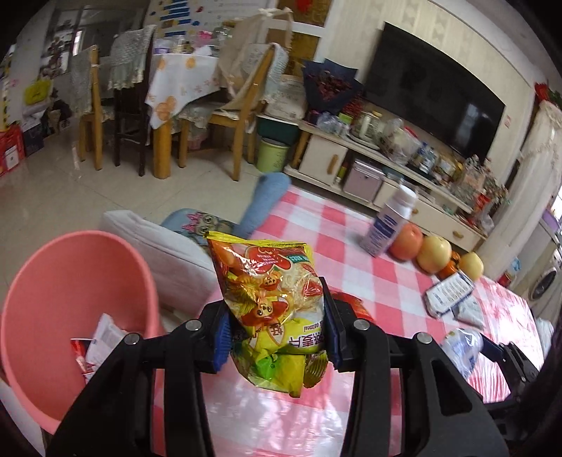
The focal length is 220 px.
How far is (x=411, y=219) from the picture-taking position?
136.0cm

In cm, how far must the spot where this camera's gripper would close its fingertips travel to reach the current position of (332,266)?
21.5

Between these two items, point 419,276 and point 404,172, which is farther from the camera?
point 404,172

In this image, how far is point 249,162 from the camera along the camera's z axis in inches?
65.06

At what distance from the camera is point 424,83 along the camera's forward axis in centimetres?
102.0

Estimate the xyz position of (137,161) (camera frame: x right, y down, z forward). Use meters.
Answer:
(-1.036, -0.505, 1.294)

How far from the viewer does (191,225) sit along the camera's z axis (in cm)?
58.7

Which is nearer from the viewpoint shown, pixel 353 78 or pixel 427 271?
pixel 427 271

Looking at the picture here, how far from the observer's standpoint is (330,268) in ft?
1.053

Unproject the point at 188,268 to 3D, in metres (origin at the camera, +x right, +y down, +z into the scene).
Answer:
(-0.115, 0.050, 0.257)

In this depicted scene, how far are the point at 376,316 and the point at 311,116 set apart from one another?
52.86 inches

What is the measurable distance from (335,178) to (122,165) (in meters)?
1.540

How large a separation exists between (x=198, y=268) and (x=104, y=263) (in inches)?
4.92

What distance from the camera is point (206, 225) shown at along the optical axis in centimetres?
60.2

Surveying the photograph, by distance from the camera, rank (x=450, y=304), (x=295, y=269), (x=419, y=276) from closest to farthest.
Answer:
(x=295, y=269), (x=450, y=304), (x=419, y=276)

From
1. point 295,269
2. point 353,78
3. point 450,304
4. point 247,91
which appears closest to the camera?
point 295,269

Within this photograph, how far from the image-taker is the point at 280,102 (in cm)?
133.0

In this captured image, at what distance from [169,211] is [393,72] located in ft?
5.661

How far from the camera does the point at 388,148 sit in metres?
1.204

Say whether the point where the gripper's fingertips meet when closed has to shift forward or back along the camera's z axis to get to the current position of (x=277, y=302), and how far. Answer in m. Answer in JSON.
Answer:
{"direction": "back", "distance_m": 0.042}

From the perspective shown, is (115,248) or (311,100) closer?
(115,248)

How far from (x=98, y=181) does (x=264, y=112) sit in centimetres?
125.0

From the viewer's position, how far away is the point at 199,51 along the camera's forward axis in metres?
0.860

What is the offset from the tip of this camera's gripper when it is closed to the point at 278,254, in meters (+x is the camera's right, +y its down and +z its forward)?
(0.001, -0.023, -0.027)

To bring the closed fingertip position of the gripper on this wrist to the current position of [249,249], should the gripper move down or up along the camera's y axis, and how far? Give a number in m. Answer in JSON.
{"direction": "up", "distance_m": 0.026}

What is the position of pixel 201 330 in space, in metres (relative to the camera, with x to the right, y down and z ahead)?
(-0.030, 0.040, 0.074)

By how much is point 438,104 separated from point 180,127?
1863 mm
